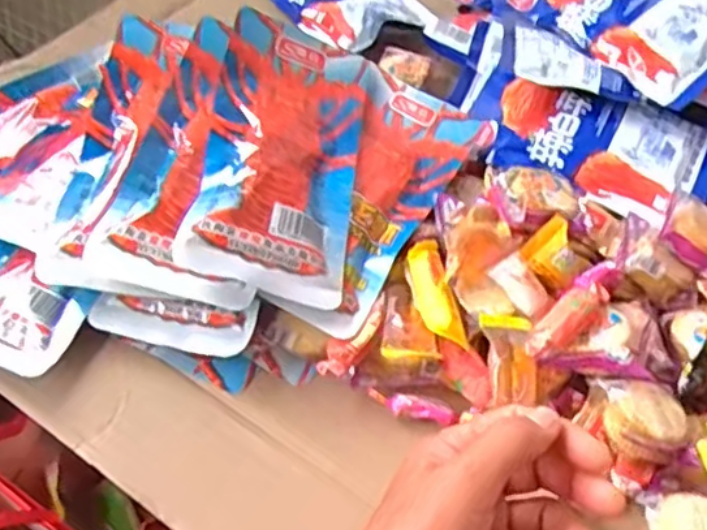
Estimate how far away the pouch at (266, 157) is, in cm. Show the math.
Opposite edges: (317, 45), (251, 287)
Actual span ≈ 15.8 cm
Apparent span = sqrt((317 - 251)^2 + (287 - 45)^2) = 251 px
Focal length ≈ 750 px
Depth = focal length * actual span / apparent span = 750 * 15.8 / 251 = 47.2 cm
